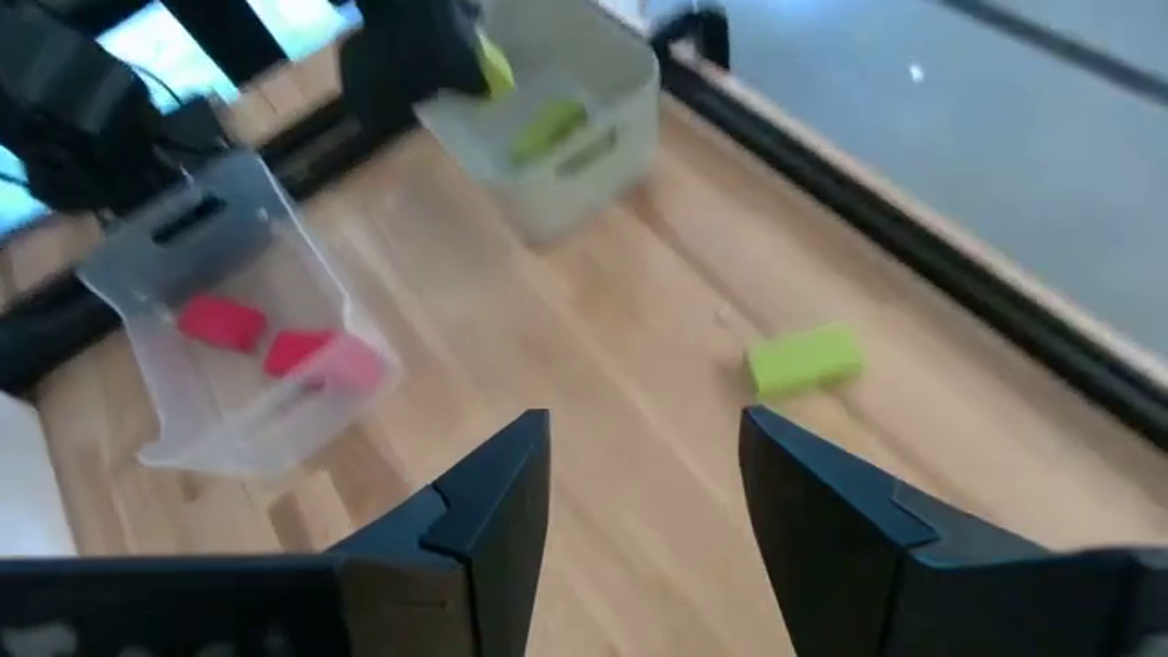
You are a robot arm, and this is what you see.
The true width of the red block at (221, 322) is 3.4 centimetres.
